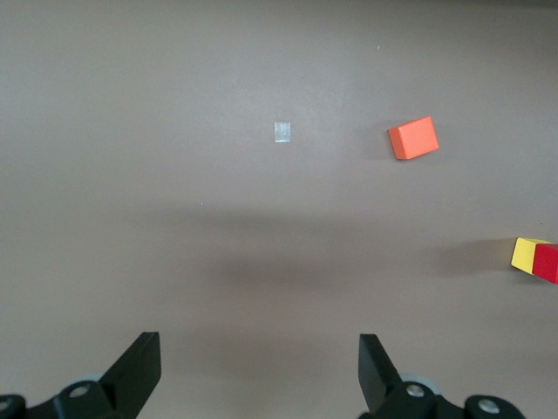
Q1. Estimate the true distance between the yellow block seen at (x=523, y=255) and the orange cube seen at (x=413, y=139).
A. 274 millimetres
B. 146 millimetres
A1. A

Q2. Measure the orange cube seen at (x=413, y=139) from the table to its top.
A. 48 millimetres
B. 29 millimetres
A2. A

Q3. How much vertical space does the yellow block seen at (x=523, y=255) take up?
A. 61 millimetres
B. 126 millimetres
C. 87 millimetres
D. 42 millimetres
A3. D

